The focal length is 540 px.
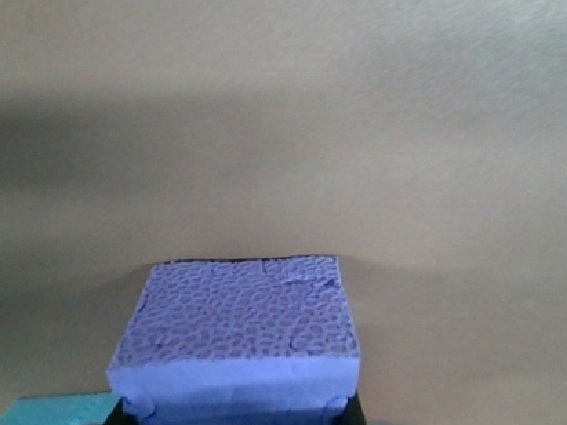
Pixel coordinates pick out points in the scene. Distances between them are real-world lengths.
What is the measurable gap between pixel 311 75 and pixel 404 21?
32 mm

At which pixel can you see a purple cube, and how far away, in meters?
(237, 381), 0.122 meters

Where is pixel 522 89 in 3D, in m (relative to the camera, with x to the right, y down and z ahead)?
(0.073, -0.038, 0.162)

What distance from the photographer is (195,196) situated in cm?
17.4

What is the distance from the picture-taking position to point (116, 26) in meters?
0.159

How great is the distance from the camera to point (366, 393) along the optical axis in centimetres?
19.4

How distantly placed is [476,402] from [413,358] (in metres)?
0.030

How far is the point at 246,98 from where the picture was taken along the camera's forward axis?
6.49 inches

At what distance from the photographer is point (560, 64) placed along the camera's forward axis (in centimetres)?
16.0

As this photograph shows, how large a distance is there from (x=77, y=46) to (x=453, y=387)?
0.171m

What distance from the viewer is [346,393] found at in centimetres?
12.4

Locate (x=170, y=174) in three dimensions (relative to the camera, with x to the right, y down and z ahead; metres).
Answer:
(-0.037, -0.012, 0.172)

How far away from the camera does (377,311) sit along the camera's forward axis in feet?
0.606

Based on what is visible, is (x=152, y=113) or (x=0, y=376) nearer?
(x=152, y=113)

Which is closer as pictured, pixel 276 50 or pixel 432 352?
pixel 276 50

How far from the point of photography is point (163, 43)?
0.161m

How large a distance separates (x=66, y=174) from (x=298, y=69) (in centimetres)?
8.2
